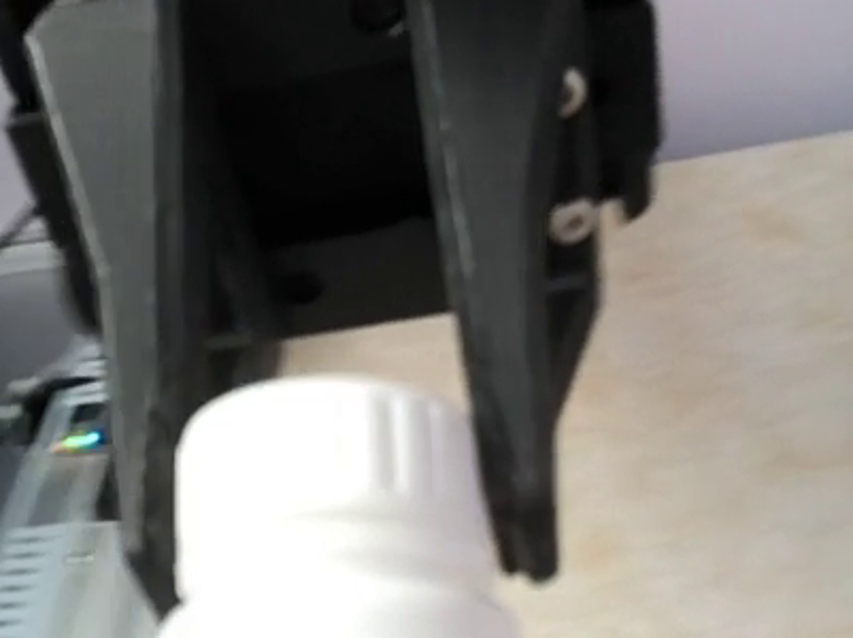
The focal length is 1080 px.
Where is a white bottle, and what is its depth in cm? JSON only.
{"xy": [337, 556], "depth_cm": 8.3}
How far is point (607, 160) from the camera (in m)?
0.174
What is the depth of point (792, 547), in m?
0.430
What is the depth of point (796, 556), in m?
0.425
